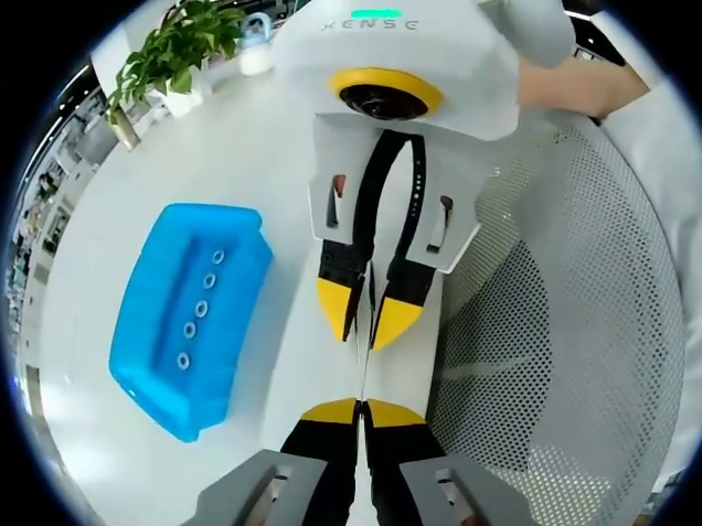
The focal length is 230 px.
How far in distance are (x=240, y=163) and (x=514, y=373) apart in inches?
14.44

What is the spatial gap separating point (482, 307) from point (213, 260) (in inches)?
9.82

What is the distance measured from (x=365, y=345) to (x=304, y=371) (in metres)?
0.05

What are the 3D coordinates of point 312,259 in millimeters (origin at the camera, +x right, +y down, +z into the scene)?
(-32, -3, 195)

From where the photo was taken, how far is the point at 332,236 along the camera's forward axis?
4.51 inches

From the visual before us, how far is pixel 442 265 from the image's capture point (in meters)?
0.10

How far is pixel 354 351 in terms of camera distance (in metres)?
0.16

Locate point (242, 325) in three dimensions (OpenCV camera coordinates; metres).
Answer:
(-0.085, 0.047, 0.161)

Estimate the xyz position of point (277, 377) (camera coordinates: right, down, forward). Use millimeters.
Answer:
(-57, 85, 154)

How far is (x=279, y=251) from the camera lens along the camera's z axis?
200 mm

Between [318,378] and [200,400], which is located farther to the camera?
[318,378]

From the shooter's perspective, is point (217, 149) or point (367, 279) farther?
point (217, 149)

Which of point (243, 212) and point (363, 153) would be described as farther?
point (243, 212)

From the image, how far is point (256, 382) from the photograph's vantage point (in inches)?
6.02

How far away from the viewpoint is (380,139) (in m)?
0.09

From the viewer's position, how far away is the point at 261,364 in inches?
6.25

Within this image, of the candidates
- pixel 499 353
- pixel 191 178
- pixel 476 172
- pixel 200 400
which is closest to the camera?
pixel 476 172

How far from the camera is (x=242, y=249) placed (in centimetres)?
14.6

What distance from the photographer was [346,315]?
133mm

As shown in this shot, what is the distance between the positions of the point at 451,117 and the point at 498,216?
18.5 cm

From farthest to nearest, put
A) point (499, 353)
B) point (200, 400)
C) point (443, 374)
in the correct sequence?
point (443, 374) → point (499, 353) → point (200, 400)

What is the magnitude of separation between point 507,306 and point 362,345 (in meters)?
0.13

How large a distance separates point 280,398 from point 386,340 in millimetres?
94
